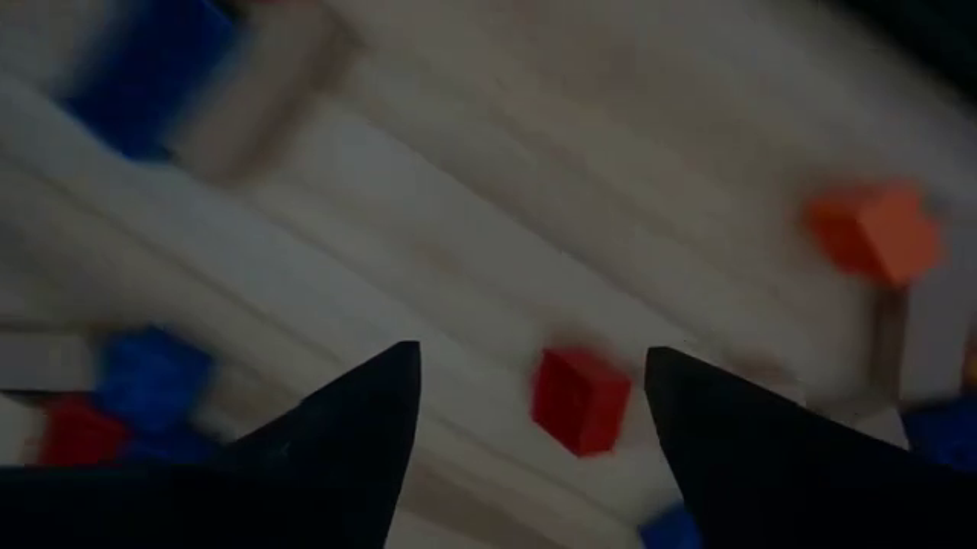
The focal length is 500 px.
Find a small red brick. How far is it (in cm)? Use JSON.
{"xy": [580, 400], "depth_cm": 18.5}
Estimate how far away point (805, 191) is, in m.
0.199
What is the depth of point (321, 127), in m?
0.197
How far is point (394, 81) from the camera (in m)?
0.193
